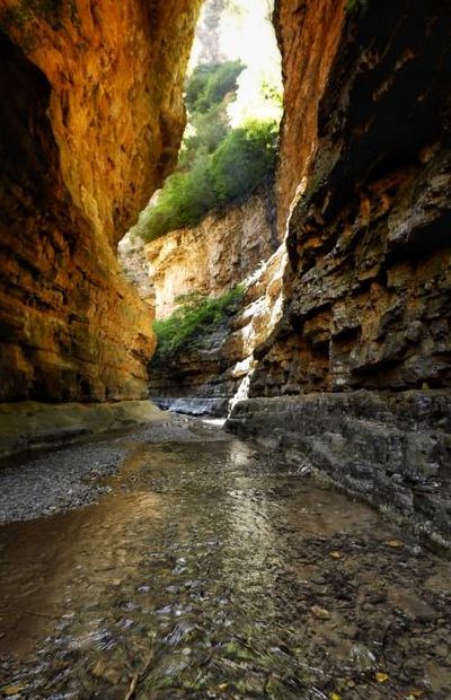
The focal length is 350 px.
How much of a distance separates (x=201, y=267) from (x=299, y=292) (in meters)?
19.7

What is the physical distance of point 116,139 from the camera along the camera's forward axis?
11.3 m

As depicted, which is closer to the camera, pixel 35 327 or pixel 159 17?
pixel 35 327

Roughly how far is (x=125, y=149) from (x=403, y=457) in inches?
500

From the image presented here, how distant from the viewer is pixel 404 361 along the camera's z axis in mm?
4938

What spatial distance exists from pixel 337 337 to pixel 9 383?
6.34 metres

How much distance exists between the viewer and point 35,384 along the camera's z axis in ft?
23.5

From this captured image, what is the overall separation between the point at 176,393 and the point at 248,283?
843 cm

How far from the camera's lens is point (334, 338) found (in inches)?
285

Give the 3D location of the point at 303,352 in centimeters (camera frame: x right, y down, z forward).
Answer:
(207, 7, 922)

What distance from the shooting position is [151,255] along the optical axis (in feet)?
102

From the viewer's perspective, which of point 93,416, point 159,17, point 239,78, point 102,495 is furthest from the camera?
point 239,78

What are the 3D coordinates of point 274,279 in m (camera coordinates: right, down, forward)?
(2.14, -3.07, 15.21)

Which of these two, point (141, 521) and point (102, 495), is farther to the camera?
point (102, 495)

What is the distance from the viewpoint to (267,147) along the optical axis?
23.9 metres

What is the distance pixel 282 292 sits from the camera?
12773 millimetres

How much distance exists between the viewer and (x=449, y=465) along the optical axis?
321 cm

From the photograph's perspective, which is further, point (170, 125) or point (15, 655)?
point (170, 125)

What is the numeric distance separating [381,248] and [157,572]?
5.72 meters

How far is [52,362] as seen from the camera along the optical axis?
7742 mm

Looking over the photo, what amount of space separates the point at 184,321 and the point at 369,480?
69.0ft

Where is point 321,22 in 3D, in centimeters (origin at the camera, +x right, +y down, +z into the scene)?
(316, -1074, 1145)

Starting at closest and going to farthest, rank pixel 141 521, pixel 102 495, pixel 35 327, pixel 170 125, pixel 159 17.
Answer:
pixel 141 521, pixel 102 495, pixel 35 327, pixel 159 17, pixel 170 125
